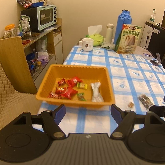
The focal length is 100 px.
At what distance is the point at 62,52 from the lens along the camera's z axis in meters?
1.65

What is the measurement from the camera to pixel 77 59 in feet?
2.09

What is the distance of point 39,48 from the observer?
3.944 feet

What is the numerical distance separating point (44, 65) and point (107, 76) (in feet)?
2.97

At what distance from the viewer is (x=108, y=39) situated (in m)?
0.88

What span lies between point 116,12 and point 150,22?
50.5 cm

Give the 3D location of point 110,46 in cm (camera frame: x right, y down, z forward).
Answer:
(21.6, -29.1, 74.1)

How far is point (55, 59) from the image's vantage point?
4.613 feet

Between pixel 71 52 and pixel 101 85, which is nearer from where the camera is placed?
pixel 101 85

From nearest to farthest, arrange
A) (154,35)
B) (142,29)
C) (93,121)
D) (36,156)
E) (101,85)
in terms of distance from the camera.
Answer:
(36,156) → (93,121) → (101,85) → (154,35) → (142,29)

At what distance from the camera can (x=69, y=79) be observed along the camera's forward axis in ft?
1.61

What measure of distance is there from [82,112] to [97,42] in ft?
2.06

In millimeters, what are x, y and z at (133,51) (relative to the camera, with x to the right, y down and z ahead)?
(432, -266, 750)

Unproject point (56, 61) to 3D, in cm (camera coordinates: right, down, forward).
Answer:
(-38.9, -31.9, 145.4)

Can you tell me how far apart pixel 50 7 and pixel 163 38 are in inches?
58.25

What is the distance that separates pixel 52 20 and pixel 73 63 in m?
1.01

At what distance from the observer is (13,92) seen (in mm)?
809

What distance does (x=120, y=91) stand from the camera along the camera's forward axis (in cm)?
44.2

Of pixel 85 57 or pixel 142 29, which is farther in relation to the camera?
pixel 142 29

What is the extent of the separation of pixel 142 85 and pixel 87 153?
21.38 inches

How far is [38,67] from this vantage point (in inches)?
40.89

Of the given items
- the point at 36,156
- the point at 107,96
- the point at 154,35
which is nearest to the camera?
the point at 36,156

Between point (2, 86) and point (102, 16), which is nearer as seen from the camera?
point (2, 86)
